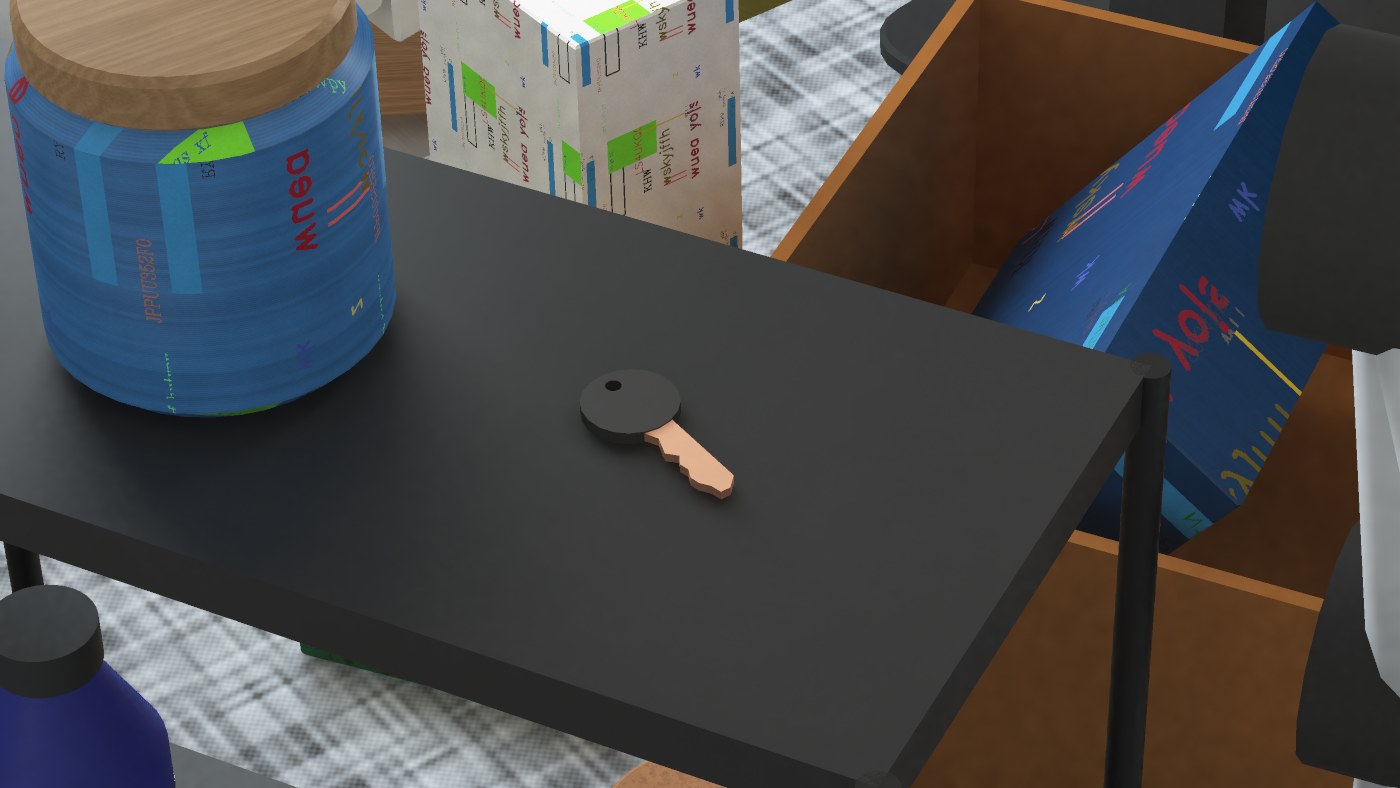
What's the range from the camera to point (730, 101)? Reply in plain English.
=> The scene depth at point (730, 101) is 1.29 metres.
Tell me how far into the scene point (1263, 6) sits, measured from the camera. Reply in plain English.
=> Point (1263, 6) appears at a camera distance of 1.47 metres.
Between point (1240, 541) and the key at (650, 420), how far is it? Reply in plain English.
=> The actual distance between the key at (650, 420) and point (1240, 541) is close to 0.42 metres.
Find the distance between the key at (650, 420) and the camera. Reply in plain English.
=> The distance between the lens and the key at (650, 420) is 0.93 metres.
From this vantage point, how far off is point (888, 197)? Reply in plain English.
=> The picture puts point (888, 197) at a depth of 1.32 metres.
